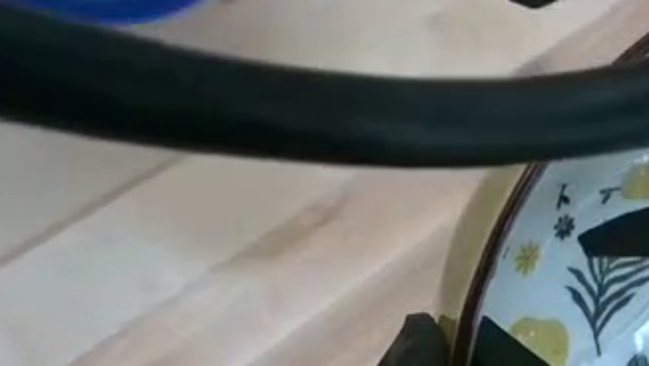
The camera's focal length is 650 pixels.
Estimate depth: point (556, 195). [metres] About 0.120 m from the camera.
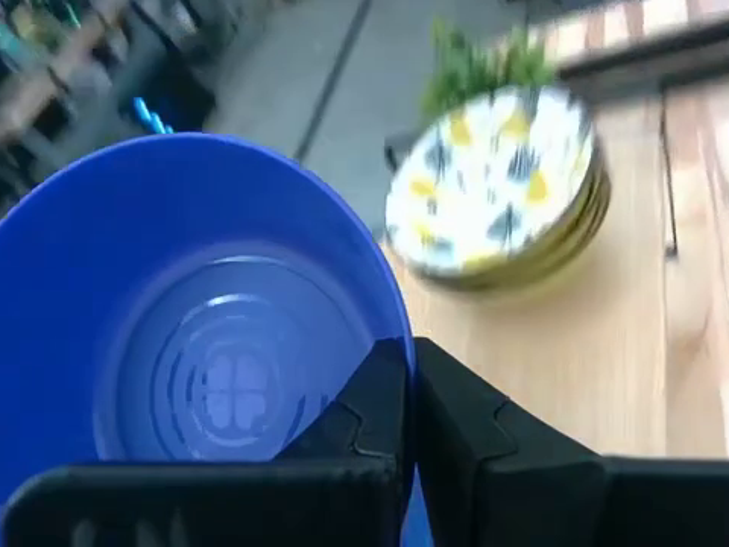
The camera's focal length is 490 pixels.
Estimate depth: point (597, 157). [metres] About 0.243 m from the camera.
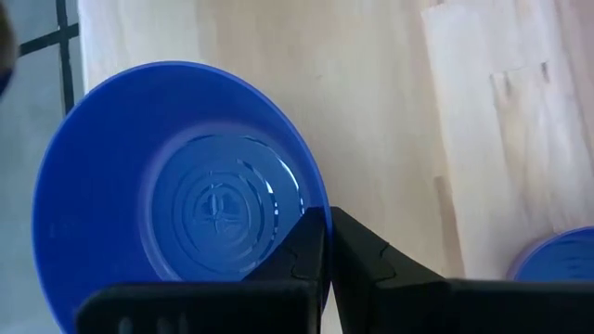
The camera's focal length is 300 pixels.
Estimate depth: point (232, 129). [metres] About 0.149 m from the camera.
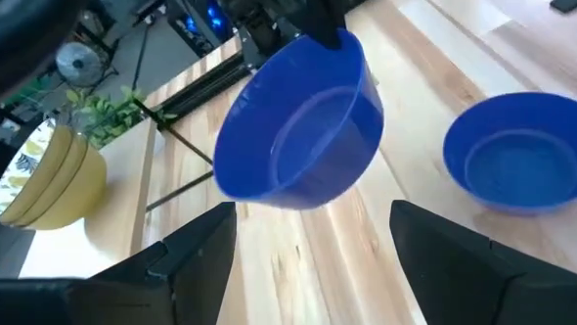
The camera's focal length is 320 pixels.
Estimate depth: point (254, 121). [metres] About 0.242 m from the camera.
